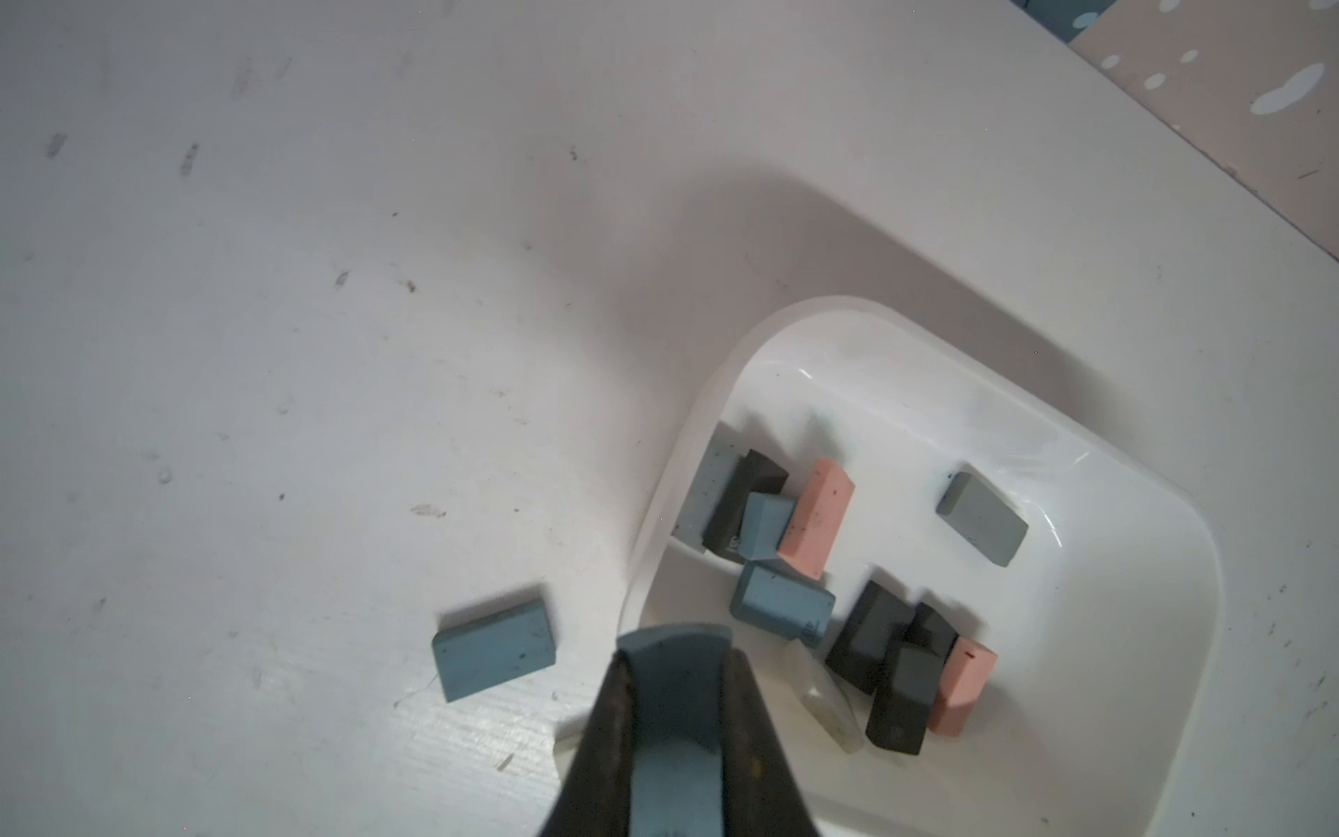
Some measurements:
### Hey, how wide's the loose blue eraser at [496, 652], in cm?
2.7 cm

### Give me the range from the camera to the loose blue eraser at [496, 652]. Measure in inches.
7.5 in

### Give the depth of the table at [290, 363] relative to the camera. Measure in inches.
7.2 in

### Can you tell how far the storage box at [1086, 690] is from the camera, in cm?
22.3 cm

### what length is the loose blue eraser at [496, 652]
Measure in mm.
45 mm

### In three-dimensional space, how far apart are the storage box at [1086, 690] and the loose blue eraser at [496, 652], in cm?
27.3 cm

